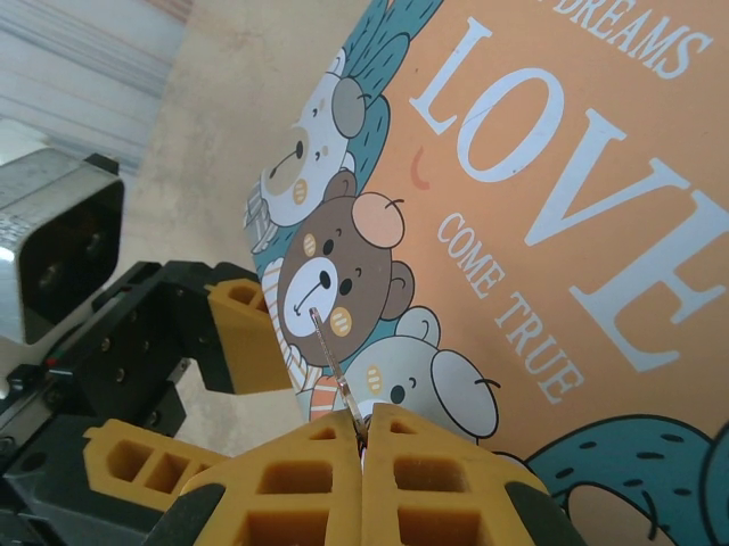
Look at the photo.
pixel 50,26 depth value: 53.1 cm
the box lid seen at 547,228 depth value: 7.8 cm
the thin silvery key seen at 328,350 depth value: 11.2 cm
pixel 287,142 depth value: 15.3 cm
pixel 223,440 depth value: 29.8 cm
